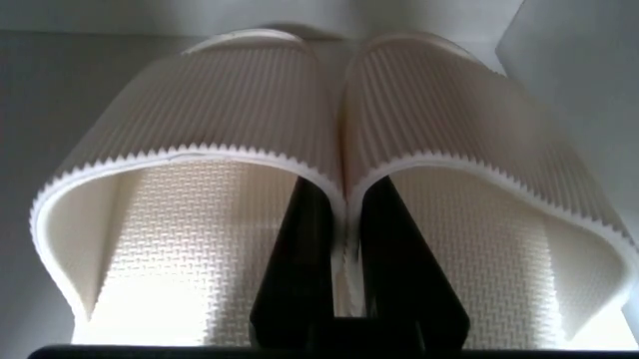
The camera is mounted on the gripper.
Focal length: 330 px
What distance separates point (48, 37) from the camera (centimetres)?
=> It's about 25.2 centimetres away.
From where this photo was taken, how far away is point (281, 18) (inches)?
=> It's roughly 10.1 inches from the lens.
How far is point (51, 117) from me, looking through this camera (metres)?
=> Around 0.212 metres.
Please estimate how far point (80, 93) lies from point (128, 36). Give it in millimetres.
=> Looks like 68 millimetres.
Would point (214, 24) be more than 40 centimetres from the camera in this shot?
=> Nope.
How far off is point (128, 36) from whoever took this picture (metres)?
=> 0.263 metres or so.
